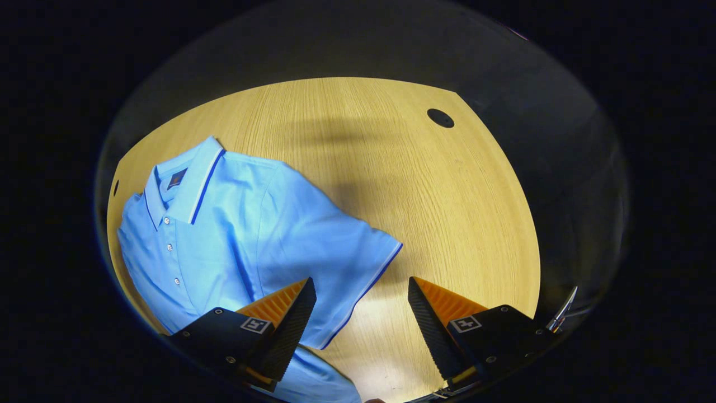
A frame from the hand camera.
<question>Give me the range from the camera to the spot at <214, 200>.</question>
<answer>14.8 centimeters or so.</answer>
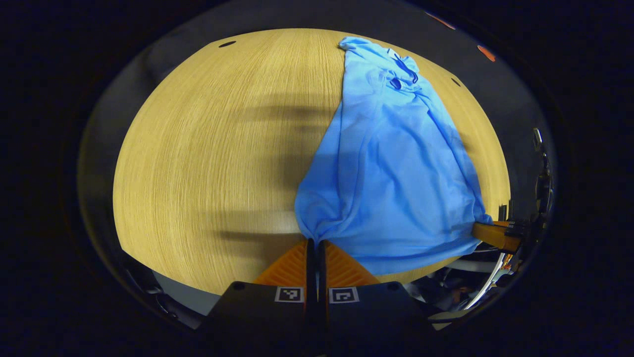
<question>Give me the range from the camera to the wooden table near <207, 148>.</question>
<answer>15.1 centimeters or so.</answer>
